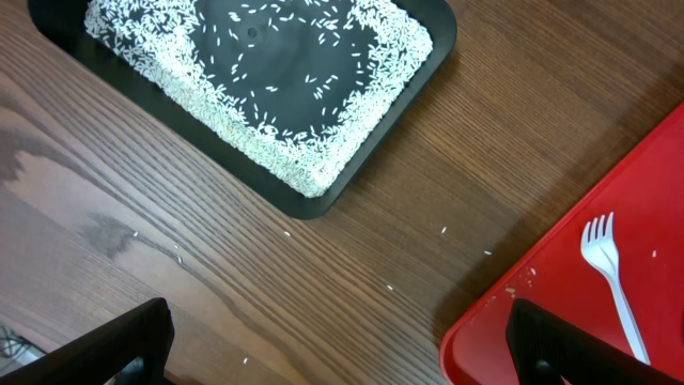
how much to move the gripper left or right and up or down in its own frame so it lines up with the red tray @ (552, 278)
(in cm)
right: 18.4, down: 12.8
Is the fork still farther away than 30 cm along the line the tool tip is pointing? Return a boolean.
false
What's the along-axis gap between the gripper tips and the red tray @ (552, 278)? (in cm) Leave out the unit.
16.8
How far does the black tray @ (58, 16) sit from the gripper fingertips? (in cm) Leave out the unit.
32.9
